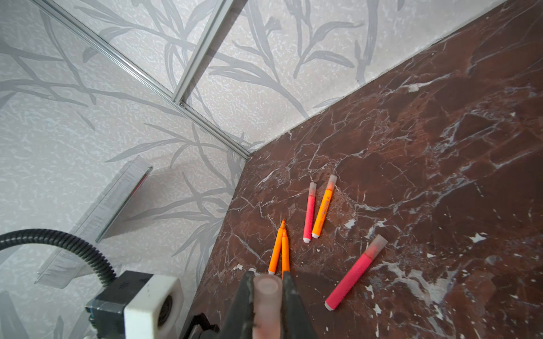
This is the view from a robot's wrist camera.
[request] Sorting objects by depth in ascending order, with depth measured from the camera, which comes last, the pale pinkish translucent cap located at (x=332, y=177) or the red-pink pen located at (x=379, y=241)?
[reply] The pale pinkish translucent cap
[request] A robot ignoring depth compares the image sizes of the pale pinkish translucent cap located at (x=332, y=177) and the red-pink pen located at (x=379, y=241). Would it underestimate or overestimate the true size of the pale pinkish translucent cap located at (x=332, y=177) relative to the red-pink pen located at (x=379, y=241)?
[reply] Underestimate
